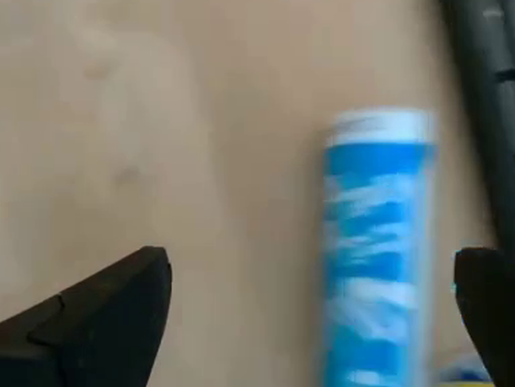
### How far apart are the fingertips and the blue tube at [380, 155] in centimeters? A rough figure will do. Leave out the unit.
10

